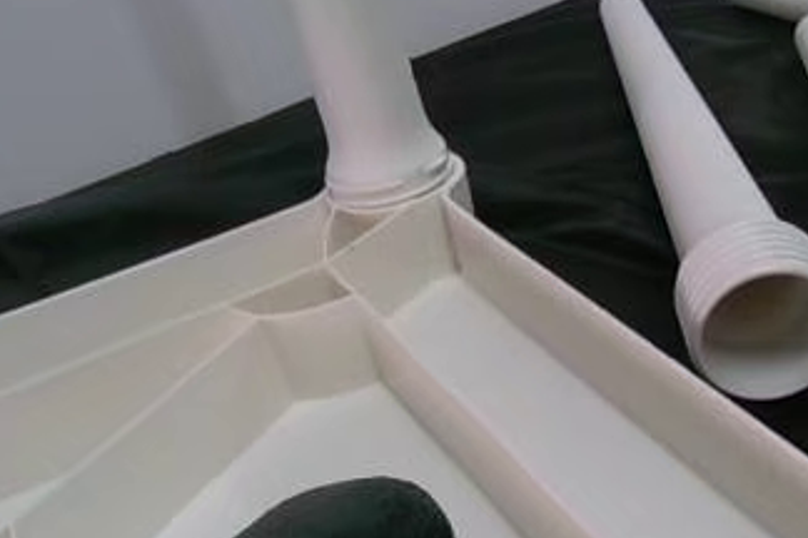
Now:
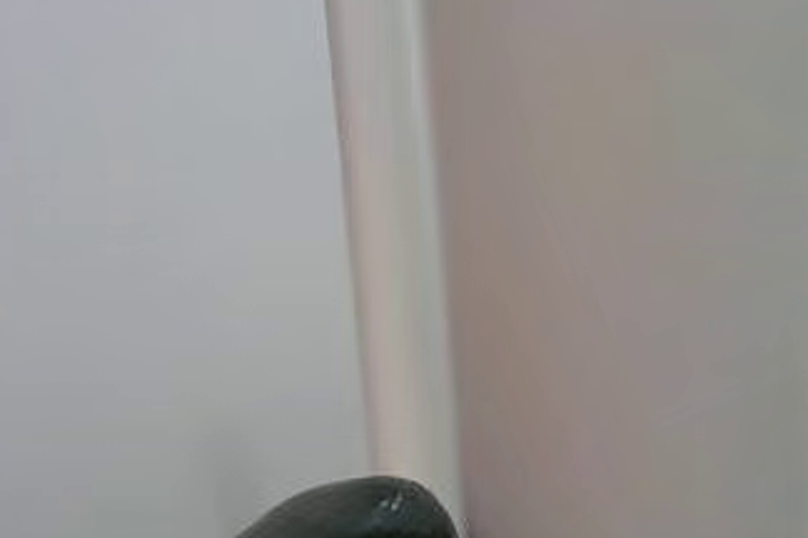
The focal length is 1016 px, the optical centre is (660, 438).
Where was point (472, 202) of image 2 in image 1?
moved
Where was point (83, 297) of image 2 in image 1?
out of view
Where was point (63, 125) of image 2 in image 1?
out of view
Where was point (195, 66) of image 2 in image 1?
out of view
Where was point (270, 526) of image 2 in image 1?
on the gripper
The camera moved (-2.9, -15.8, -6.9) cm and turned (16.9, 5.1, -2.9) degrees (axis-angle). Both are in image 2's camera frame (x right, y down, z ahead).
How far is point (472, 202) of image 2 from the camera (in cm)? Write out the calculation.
Match in image 1: it moved, so can't triangulate
Estimated depth ≈ 8.6 cm
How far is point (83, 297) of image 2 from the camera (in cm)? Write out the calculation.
Match in image 1: out of view, so can't triangulate
Estimated depth ≈ 52.0 cm
